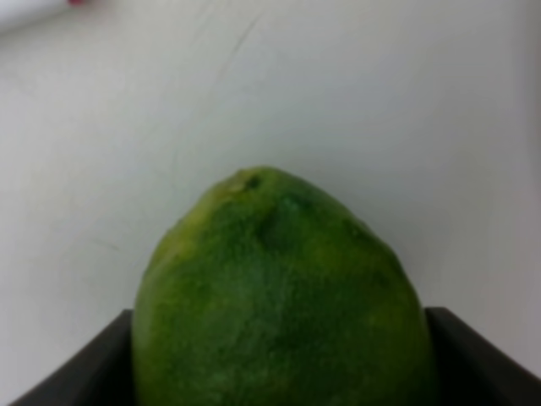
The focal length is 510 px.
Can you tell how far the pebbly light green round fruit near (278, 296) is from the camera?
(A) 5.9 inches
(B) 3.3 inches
B
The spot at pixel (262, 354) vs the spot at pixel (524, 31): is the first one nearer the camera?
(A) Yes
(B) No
A
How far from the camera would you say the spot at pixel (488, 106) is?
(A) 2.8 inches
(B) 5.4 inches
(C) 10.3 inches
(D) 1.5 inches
B
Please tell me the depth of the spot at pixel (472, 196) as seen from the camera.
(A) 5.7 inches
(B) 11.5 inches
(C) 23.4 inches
A
